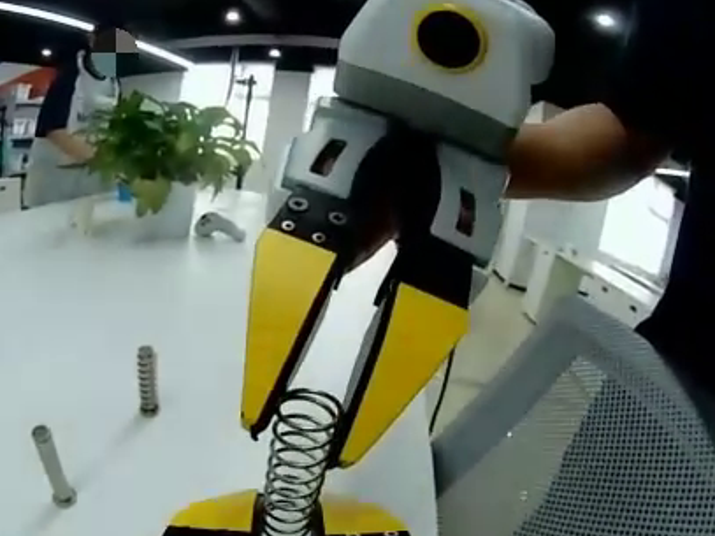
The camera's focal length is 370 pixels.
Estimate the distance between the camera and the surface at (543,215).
447.7 cm
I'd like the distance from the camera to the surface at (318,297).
8.3 cm
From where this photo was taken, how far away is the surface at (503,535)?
19.5 cm
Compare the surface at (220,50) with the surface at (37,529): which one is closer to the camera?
the surface at (37,529)
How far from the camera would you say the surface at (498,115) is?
12.8 cm
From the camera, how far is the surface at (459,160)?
13.8 cm
